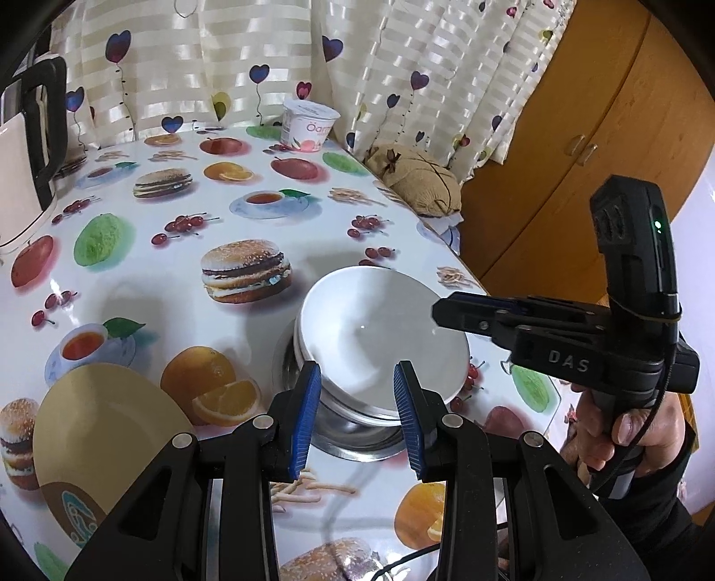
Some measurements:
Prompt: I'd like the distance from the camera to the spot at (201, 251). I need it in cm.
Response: 25.6 cm

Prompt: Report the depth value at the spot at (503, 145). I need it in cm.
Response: 79.1 cm

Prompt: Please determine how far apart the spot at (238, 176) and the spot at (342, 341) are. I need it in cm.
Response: 32.9 cm

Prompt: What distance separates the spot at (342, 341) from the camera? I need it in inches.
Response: 7.0 in

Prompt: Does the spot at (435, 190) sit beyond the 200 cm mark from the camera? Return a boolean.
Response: false

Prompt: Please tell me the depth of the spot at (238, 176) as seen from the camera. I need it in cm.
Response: 36.0 cm

